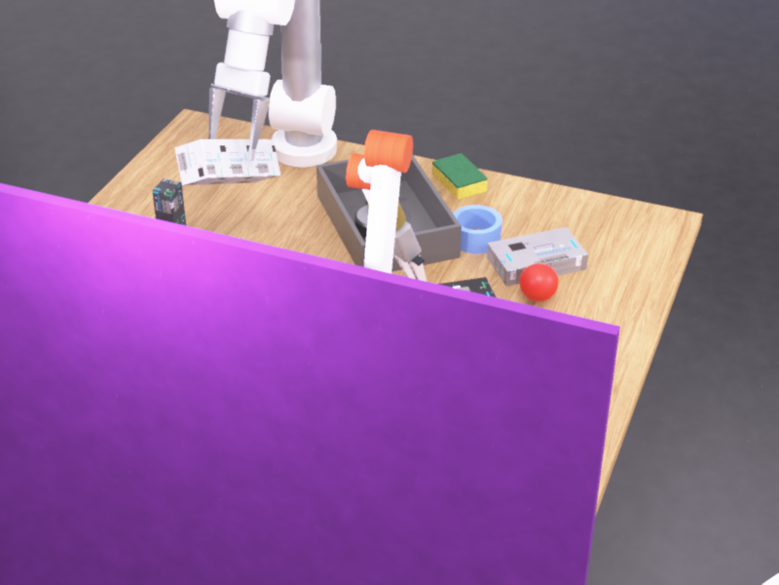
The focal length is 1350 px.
The camera sees the box seen at (x=226, y=162) at a depth of 2.41m.
Between the box seen at (x=226, y=162) and the sponge seen at (x=460, y=175), the distance is 0.58m.
In camera coordinates, the sponge seen at (x=460, y=175) has a depth of 2.79m.
